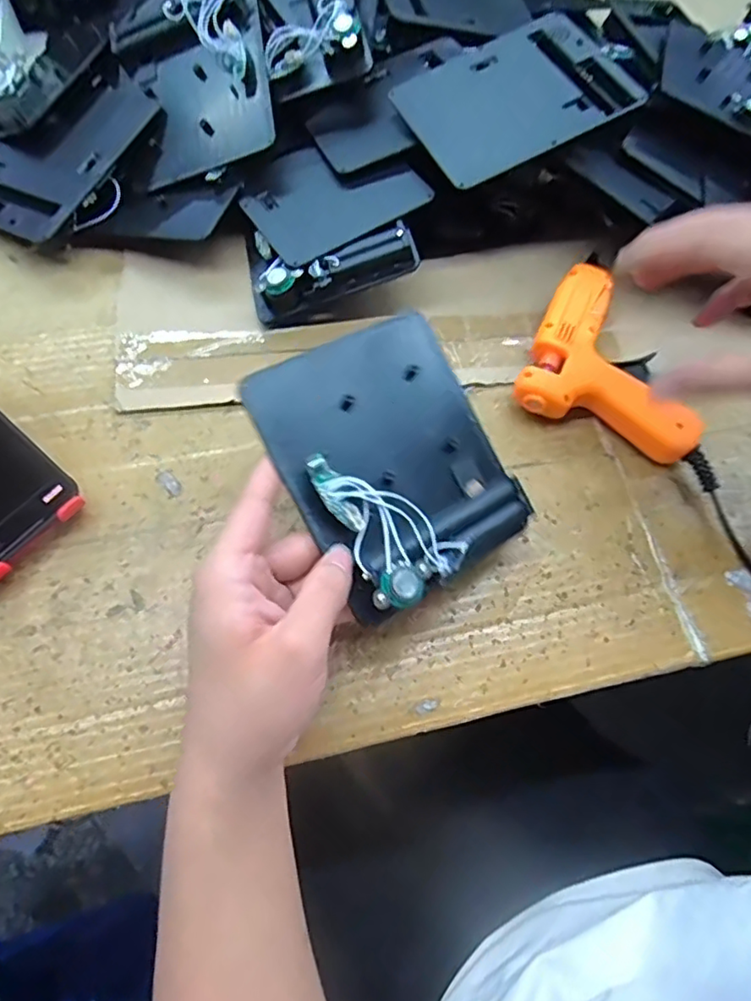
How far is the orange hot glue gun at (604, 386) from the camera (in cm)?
38.2
